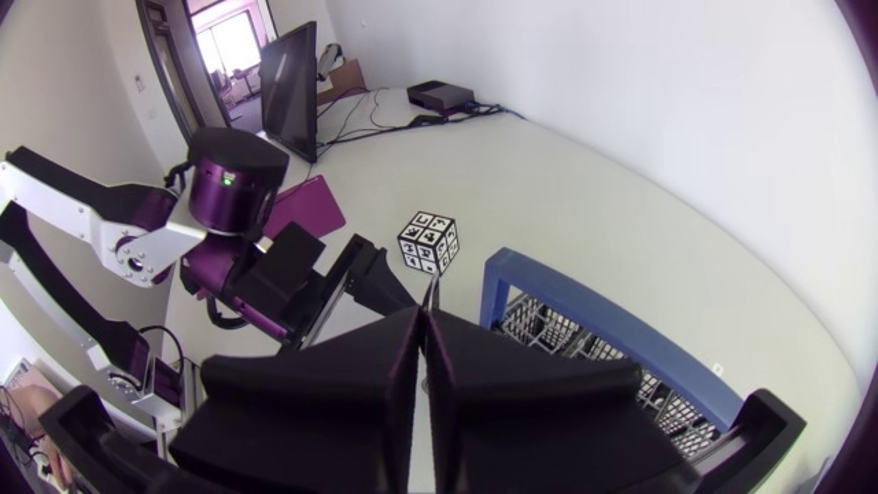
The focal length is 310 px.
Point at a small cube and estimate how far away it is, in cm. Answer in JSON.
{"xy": [428, 243], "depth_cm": 40.6}
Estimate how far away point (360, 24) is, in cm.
145.6
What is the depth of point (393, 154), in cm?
75.2
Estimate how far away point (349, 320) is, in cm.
40.7
